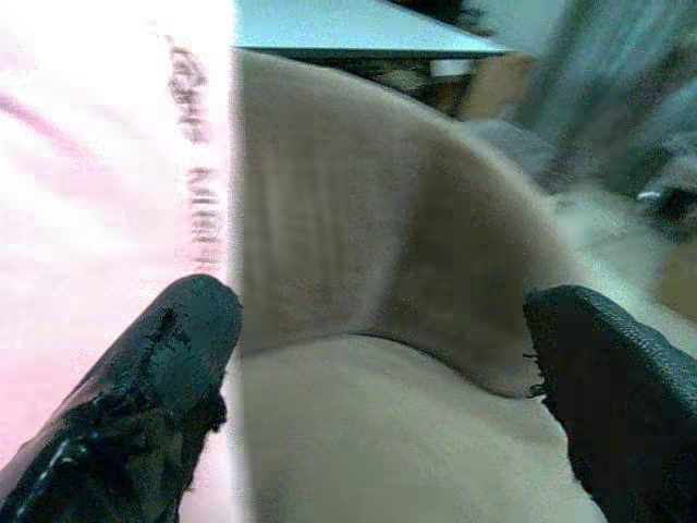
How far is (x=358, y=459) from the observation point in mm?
535

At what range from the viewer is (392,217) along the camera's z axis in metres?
0.656

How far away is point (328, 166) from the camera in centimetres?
61.0

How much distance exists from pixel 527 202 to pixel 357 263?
0.263 m

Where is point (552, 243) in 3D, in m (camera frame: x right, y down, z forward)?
(0.290, -0.022, 0.627)

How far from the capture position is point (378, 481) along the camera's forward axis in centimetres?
51.6

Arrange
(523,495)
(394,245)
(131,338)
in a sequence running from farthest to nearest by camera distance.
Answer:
(394,245)
(523,495)
(131,338)

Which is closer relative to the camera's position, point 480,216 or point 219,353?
point 219,353

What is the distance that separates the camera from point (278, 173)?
580 millimetres

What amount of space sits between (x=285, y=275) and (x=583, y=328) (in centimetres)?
54.8

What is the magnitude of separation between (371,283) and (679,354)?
617 millimetres

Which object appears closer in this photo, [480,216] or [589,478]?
[589,478]

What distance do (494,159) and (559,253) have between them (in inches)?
6.70

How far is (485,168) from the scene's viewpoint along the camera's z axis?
657mm

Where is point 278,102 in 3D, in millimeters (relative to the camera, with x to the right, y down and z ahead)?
(-90, -204, 581)

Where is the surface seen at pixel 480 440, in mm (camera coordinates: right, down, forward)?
(181, 246, 601)

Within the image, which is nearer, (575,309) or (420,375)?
(575,309)

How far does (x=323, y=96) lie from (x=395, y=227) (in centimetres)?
21.2

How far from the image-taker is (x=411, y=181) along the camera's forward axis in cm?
65.0

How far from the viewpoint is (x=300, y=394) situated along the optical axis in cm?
60.5

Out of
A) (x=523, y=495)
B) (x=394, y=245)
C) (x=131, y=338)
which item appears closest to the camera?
(x=131, y=338)

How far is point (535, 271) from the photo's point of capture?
61.9cm
